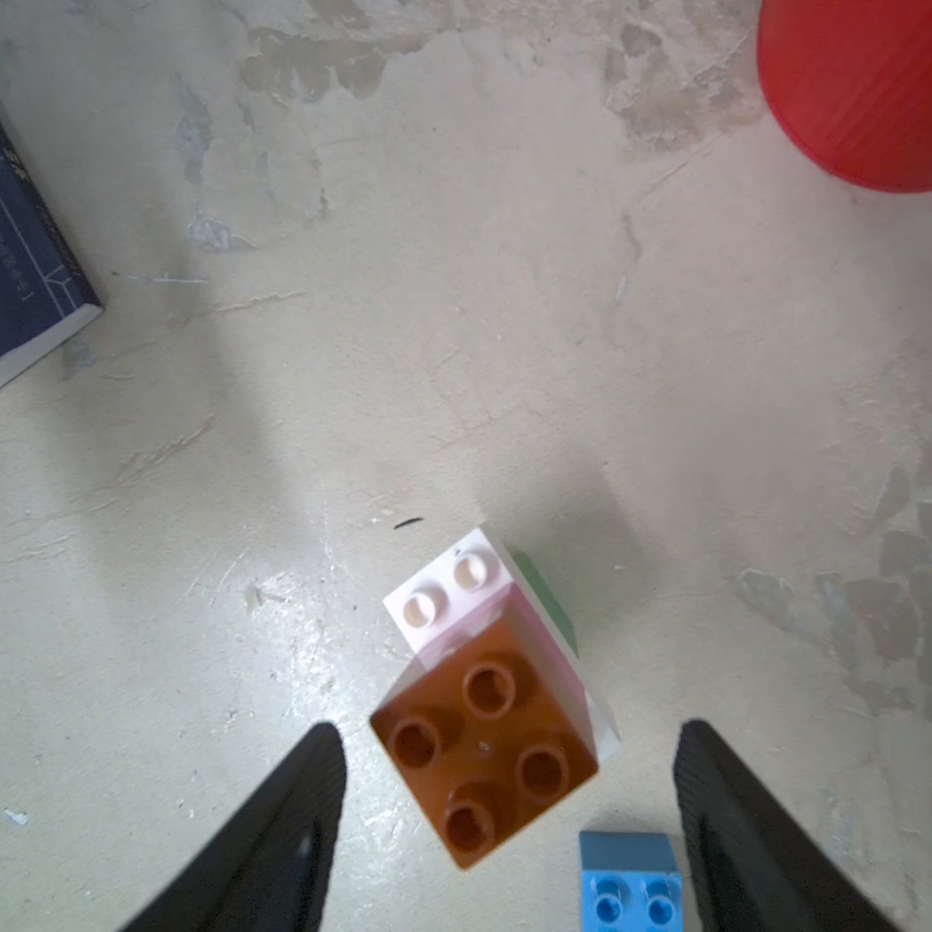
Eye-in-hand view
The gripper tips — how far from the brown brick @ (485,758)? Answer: About 0.5cm.
